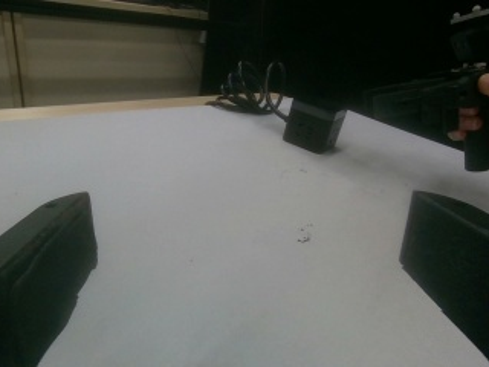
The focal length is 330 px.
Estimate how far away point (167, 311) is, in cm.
18.6
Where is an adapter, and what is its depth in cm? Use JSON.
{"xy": [314, 127], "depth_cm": 41.8}
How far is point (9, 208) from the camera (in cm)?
24.0
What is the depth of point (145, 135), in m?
0.39
